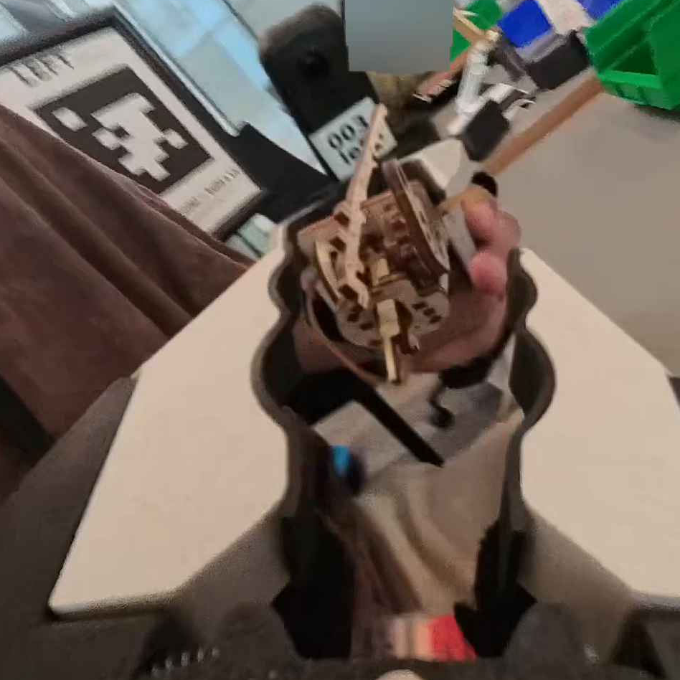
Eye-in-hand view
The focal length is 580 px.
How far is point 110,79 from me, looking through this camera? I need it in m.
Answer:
~0.730 m
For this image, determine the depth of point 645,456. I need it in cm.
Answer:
~7.4 cm
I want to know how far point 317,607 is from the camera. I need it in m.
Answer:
~0.330 m
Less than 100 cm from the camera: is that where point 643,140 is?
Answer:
Yes
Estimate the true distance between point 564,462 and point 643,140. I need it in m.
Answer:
~0.578 m
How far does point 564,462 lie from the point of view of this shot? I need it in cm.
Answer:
~7.5 cm
